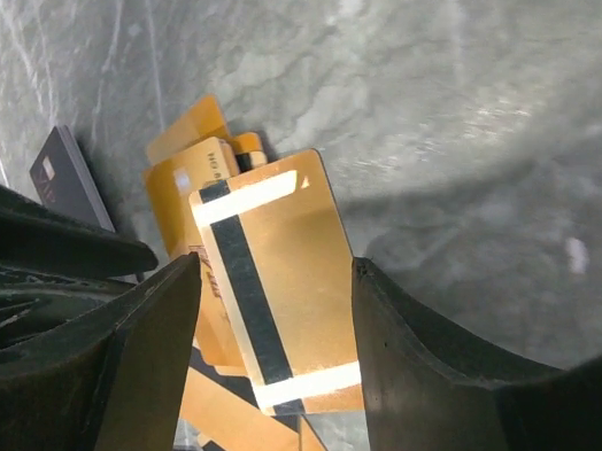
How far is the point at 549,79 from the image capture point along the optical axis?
0.348ft

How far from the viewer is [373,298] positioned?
10.9 centimetres

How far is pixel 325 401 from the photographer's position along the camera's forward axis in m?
0.170

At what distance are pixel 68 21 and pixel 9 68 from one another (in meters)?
0.083

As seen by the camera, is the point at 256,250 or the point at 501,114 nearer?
the point at 501,114

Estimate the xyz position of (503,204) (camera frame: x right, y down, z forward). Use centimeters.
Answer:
(4.9, -0.5, 12.0)

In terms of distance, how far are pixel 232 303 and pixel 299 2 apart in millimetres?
101

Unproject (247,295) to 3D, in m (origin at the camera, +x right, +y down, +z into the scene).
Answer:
(-0.019, 0.024, 0.174)

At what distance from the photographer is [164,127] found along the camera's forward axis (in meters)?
0.200

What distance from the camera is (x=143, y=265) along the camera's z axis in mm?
207

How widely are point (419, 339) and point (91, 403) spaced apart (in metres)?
0.053

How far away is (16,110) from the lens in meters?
0.293

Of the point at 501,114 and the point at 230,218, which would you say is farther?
the point at 230,218

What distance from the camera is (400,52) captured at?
4.97 inches

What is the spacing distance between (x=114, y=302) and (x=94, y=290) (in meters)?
0.086

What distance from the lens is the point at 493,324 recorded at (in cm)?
13.1

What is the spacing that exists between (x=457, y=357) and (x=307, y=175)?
88 millimetres

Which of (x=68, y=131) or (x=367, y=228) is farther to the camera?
(x=68, y=131)

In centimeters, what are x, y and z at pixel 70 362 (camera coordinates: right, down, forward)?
(-3.3, 2.0, 7.1)

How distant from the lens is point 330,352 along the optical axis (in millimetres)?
166

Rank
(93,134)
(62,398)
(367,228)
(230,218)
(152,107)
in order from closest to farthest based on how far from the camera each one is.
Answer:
(62,398)
(367,228)
(230,218)
(152,107)
(93,134)

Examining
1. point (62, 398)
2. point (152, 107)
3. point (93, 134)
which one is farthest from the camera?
point (93, 134)
